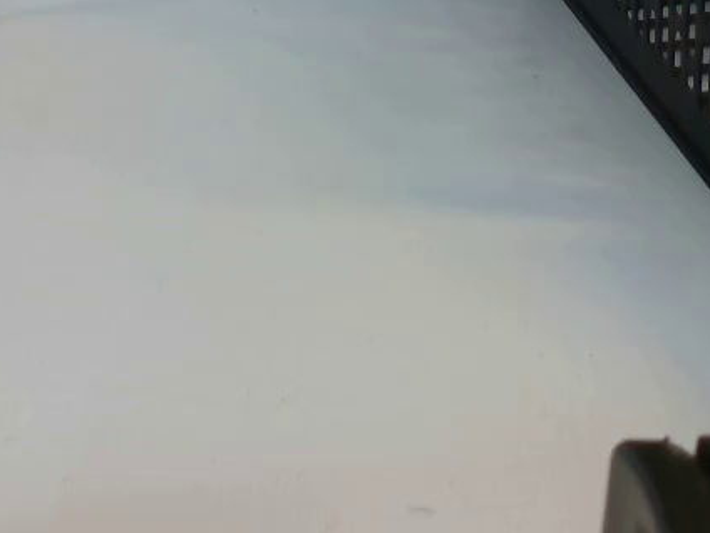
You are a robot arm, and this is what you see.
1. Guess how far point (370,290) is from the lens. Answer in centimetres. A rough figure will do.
39 centimetres
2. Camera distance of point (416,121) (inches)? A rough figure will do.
19 inches
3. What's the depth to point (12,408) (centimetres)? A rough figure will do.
34 centimetres
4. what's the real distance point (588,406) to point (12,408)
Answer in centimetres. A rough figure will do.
19 centimetres
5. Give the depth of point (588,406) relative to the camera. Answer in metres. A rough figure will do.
0.34 metres
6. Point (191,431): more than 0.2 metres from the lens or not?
Yes
